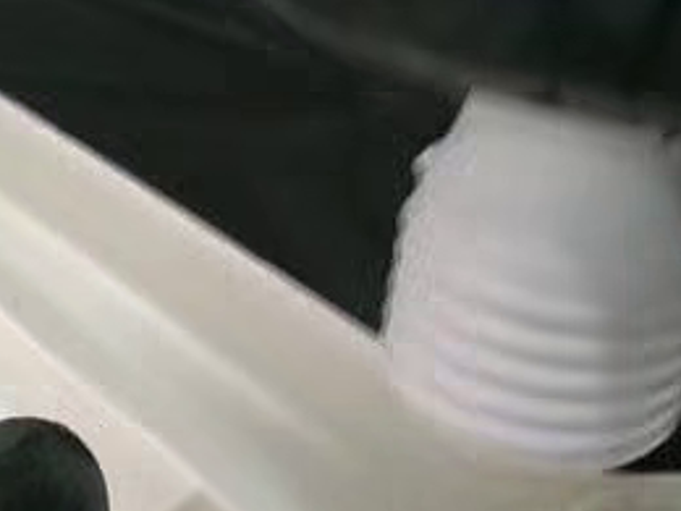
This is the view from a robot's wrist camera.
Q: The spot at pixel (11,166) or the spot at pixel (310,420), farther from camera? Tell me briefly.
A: The farther one is the spot at pixel (11,166).
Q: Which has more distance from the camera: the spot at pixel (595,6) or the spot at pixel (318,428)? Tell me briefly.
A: The more distant is the spot at pixel (318,428).
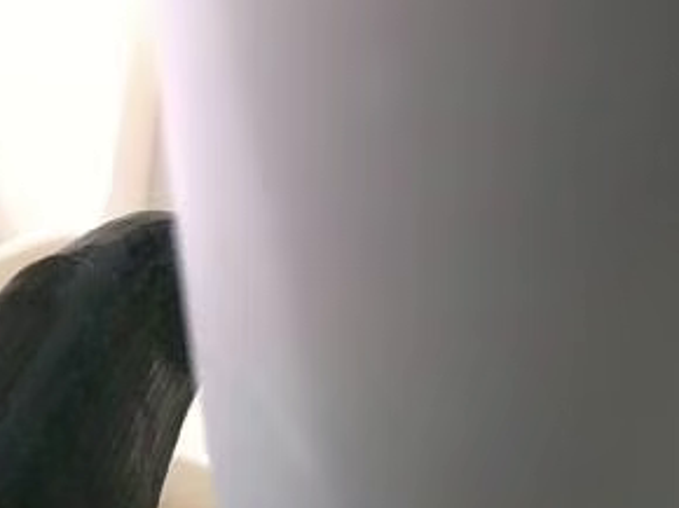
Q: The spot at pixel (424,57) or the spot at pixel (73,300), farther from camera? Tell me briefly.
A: The farther one is the spot at pixel (73,300).
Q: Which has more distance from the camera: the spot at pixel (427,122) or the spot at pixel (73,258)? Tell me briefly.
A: The more distant is the spot at pixel (73,258).
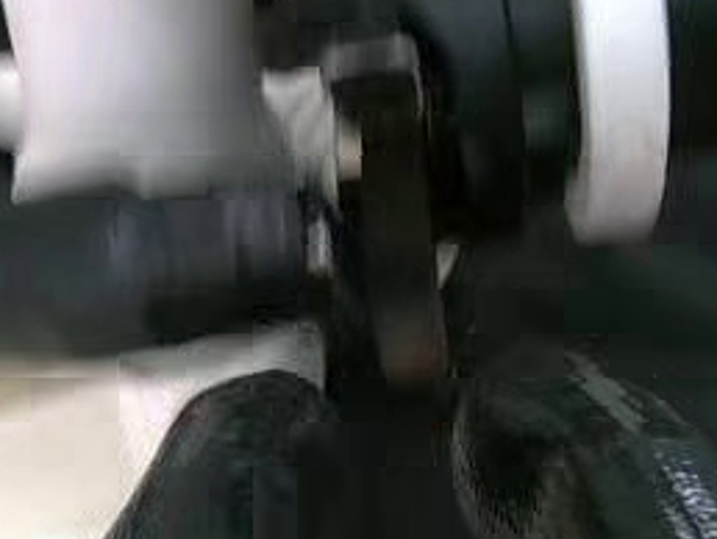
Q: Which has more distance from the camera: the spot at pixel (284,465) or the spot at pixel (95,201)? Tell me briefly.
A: The more distant is the spot at pixel (95,201).
